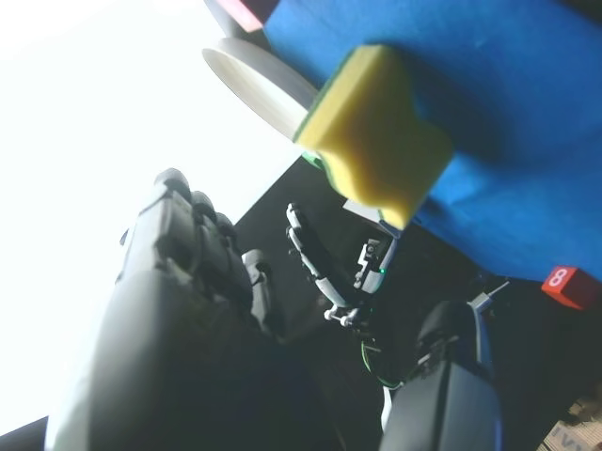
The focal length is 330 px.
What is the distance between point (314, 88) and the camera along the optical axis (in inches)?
9.00
